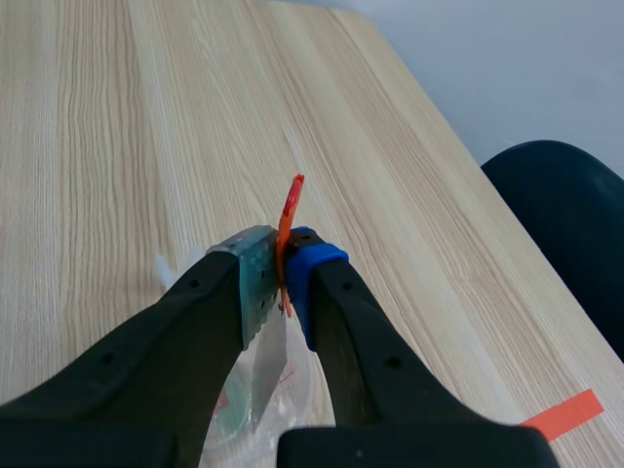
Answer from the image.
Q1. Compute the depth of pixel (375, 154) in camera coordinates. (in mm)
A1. Roughly 452 mm

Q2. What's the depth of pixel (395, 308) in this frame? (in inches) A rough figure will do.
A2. Roughly 13 in

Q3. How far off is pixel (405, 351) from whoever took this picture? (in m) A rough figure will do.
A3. Roughly 0.07 m

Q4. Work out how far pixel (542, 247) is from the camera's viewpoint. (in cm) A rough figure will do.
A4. Roughly 46 cm

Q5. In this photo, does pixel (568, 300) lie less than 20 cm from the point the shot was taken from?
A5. No

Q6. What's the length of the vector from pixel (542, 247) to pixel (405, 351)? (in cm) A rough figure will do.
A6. Roughly 46 cm

